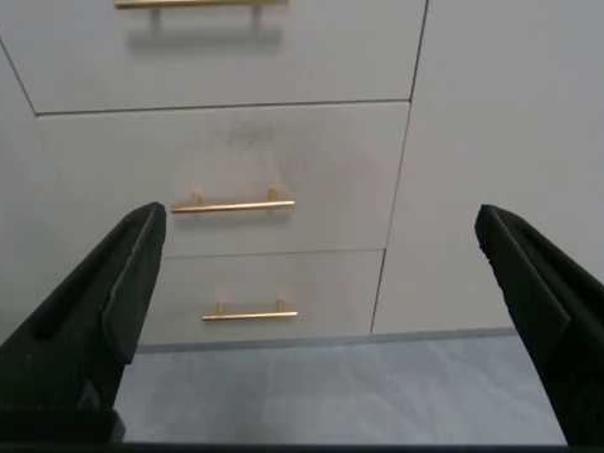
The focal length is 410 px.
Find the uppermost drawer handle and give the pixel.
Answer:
[199, 0]

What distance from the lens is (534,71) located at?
41.9cm

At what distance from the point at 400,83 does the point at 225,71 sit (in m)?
0.177

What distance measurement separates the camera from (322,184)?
1.662 ft

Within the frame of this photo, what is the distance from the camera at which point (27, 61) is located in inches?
15.21

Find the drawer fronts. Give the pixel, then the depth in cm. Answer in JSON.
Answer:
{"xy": [271, 151], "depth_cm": 46.9}

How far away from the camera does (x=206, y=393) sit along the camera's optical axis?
0.732 m

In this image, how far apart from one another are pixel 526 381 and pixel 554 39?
592mm

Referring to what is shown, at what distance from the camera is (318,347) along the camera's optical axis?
796 mm

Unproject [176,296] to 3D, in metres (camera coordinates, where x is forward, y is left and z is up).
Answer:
(0.651, 0.200, -0.111)

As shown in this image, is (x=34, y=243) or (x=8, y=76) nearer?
(x=8, y=76)

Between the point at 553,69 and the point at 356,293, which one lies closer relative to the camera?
the point at 553,69

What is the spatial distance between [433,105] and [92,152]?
1.249 feet

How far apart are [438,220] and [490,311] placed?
0.904 ft

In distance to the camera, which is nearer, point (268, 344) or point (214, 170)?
point (214, 170)

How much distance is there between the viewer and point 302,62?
1.320 ft

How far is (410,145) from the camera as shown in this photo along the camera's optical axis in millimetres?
474

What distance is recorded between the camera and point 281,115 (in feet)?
1.437

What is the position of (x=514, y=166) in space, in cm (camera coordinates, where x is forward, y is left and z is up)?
(50.3, -25.7, 7.3)
